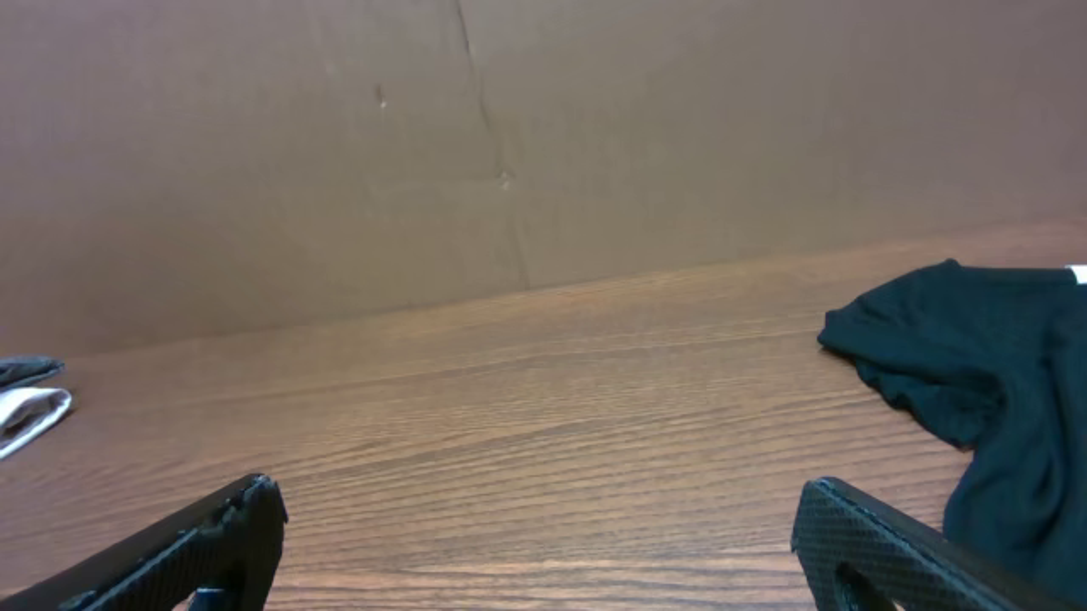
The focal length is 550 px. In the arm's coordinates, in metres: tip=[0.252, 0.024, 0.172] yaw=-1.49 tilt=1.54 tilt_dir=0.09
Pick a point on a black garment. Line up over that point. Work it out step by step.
Black garment: pixel (963, 338)
Where the gripper would land: below the image
Error right in the image ≈ 0.261 m
Error up in the image ≈ 0.257 m
Image right, in the arm's axes = (cos(yaw), sin(yaw)) = (cos(-1.49), sin(-1.49)) = (0.081, -0.997)
Image up, in the arm's axes = (-sin(yaw), cos(yaw)) = (0.997, 0.081)
Move = error right · image right + error up · image up = 0.261 · (0.081, -0.997) + 0.257 · (0.997, 0.081) = (0.277, -0.239) m
Target = tip + move = (0.252, 0.024) + (0.277, -0.239) = (0.529, -0.215) m
Length of the move = √(0.277² + (-0.239)²) = 0.366 m
Already lined up (within 0.02 m)? 0.366 ≥ 0.02, so no
